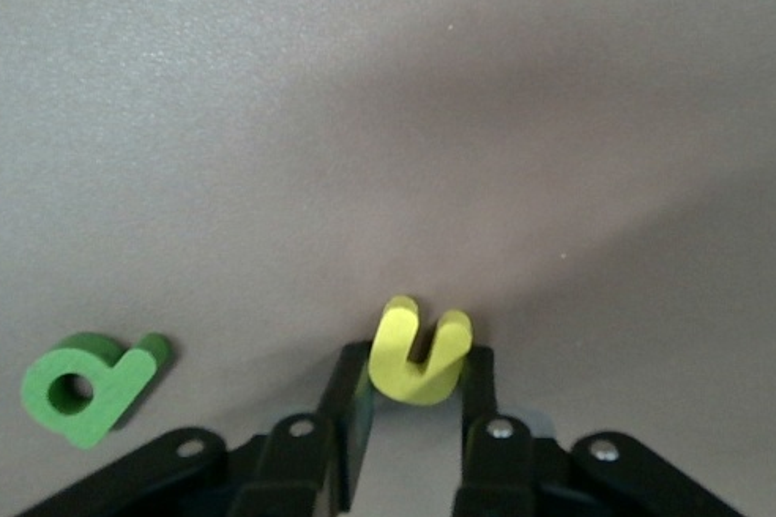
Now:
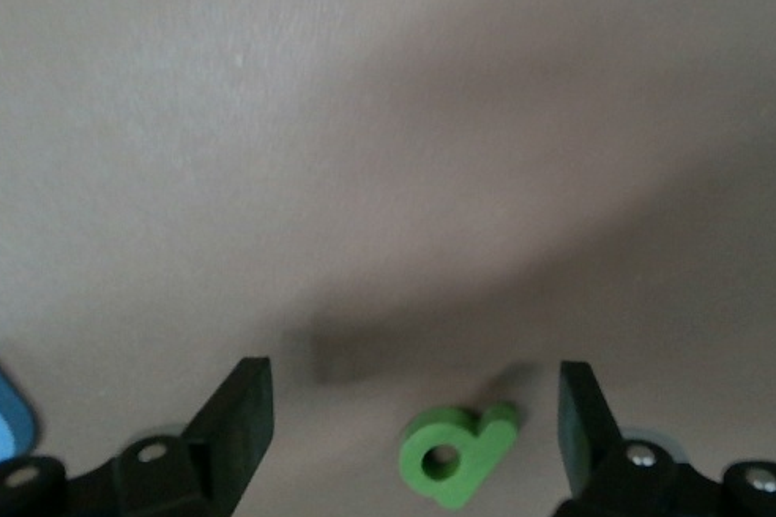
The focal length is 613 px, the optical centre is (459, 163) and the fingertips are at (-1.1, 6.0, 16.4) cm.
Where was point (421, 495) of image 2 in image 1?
[50, 430]
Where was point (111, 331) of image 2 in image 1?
out of view
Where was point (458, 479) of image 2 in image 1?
[90, 414]
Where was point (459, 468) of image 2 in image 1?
[92, 402]
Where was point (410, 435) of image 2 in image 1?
[36, 360]
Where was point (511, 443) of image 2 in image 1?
[151, 377]
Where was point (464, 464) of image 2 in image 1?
[97, 397]
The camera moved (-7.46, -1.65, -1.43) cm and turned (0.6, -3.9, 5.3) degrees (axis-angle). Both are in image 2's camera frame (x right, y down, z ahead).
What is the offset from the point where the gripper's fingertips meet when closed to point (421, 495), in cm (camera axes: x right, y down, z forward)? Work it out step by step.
Match in image 1: (50, 430)
Lens distortion: small
Corrected for the turn = (50, 430) rotated by (-0.6, 3.9, -5.3) degrees = (131, 460)
Shift in x = 131 - 421 = -290 px
Pixels from centre = 131 - 459 = -328 px
Depth = (focal length × move right - pixels from centre × move ahead) / shift = (613 × (-7.46) - (-328) × (-1.43)) / (-290) = (-4572.98 - 469.04) / (-290) = -5042.02 / (-290) = 17.4 cm
Right of the camera = (x - centre x) × depth / focal length = (421 - 459) × 17.4 / 613 = -1.1 cm
Down from the camera = (y - centre y) × depth / focal length = (495 - 163) × 17.4 / 613 = 9.4 cm
From the fingertips = (right, down, depth) - fingertips = (-1.1, 9.4, 17.4) - (-1.1, 6.0, 16.4) = (0.0, 3.4, 1.0) cm
Would closing now pinch that exact spot? no
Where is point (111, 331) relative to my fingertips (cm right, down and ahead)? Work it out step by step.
Match in image 1: out of view, so can't triangulate
Depth by eye ≈ 17.4 cm
Right of the camera ≈ -10.0 cm
Down from the camera ≈ 4.9 cm
From the fingertips = (right, down, depth) - fingertips = (-10.0, 4.9, 17.4) - (-1.1, 6.0, 16.4) = (-8.9, -1.1, 1.0) cm
Would closing now pinch that exact spot? no
